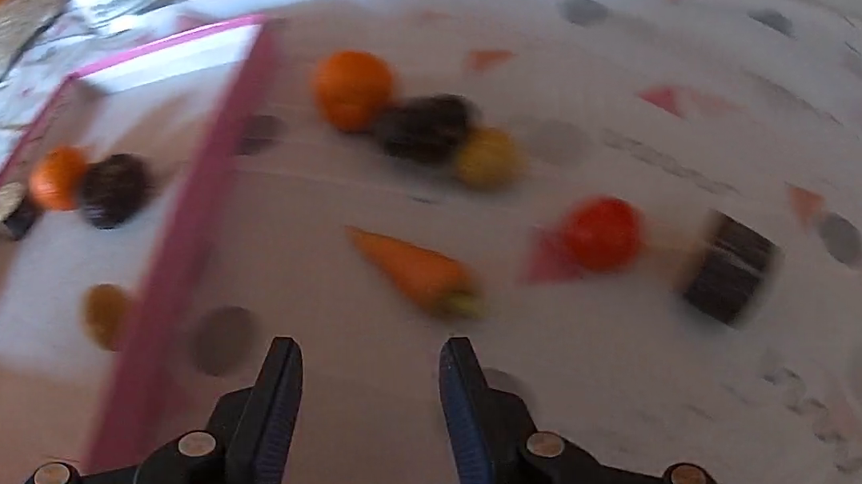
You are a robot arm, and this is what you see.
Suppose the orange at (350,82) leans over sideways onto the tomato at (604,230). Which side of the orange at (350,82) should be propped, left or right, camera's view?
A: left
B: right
B: right
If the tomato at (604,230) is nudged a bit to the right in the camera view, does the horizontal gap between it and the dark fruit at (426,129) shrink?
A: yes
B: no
B: no
